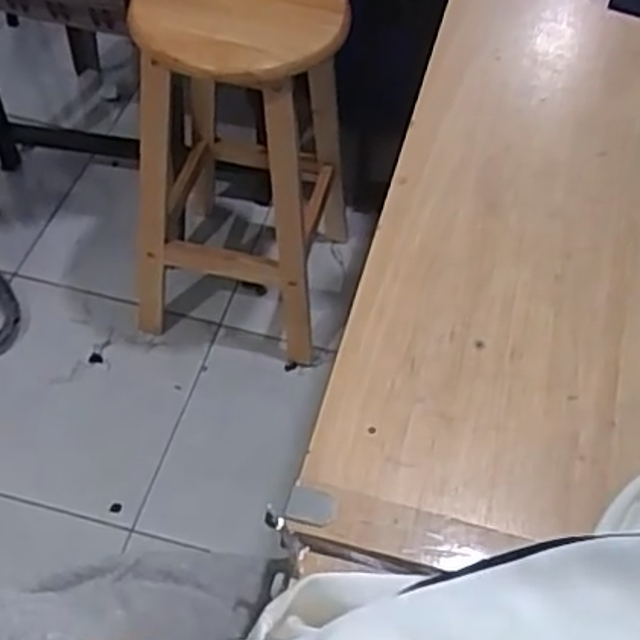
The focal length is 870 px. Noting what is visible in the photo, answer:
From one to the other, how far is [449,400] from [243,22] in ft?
2.60

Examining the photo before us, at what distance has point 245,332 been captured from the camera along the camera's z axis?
162.3 centimetres

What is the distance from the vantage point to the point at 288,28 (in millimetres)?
1170

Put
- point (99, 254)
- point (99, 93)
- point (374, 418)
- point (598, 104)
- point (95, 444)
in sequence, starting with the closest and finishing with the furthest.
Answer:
1. point (374, 418)
2. point (598, 104)
3. point (95, 444)
4. point (99, 254)
5. point (99, 93)

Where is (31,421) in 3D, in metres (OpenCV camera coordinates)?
(-0.501, 0.176, 1.528)

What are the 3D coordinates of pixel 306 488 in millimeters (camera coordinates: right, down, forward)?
(-8, 100, 521)

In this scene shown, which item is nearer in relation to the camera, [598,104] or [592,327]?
[592,327]

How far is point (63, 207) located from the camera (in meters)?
1.85

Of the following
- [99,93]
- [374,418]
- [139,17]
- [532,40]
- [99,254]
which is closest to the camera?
[374,418]

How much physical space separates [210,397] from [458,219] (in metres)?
0.96

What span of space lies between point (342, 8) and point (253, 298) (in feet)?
2.05

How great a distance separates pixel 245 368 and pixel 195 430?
0.483ft

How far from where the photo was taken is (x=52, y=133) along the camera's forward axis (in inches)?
73.00

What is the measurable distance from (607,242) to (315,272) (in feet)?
3.68

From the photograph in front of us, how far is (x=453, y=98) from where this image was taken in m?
0.78

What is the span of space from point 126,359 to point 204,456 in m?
0.26

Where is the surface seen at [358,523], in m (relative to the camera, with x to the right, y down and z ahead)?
(0.022, 0.118, 0.510)

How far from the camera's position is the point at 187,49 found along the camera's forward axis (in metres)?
1.14

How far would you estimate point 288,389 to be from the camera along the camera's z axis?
5.115ft

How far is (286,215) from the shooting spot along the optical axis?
135.8 centimetres

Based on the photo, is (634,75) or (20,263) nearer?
(634,75)

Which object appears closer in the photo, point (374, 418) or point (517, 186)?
point (374, 418)

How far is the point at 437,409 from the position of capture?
56.1 centimetres
